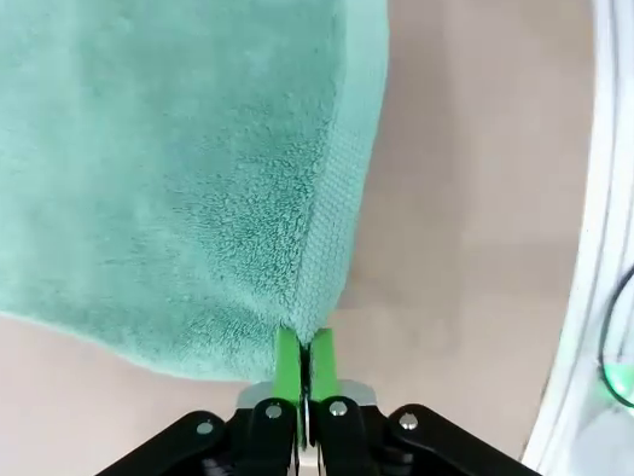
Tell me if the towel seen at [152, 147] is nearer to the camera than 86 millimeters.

nope

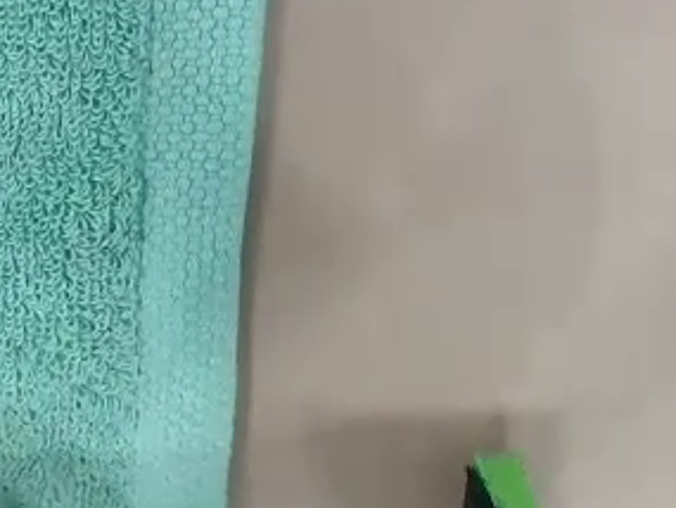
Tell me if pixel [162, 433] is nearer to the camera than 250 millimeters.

yep

